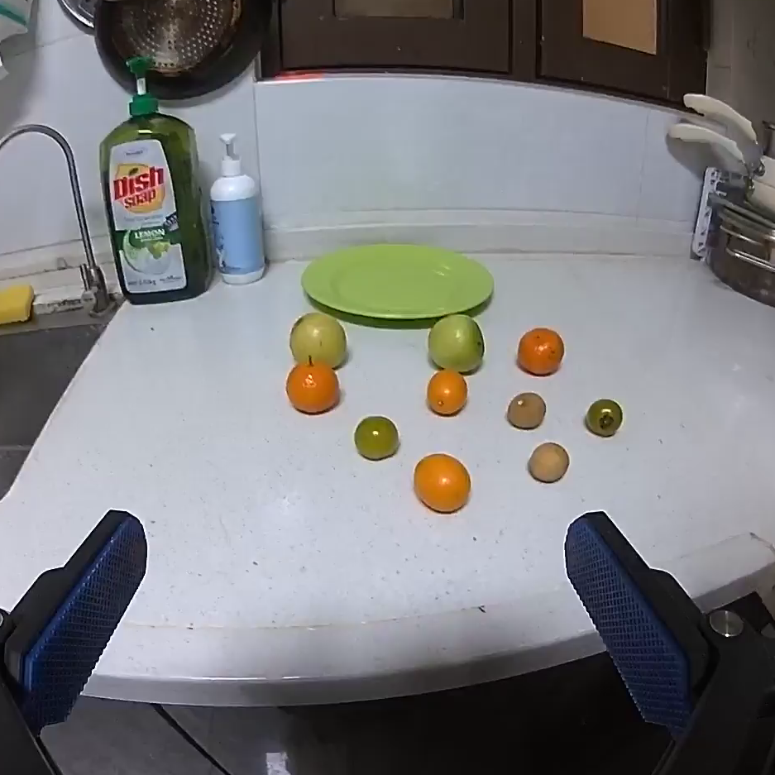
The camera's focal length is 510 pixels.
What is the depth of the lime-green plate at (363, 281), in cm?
58.5
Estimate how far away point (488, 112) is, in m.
0.61
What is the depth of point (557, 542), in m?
0.27
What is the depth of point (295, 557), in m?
0.27
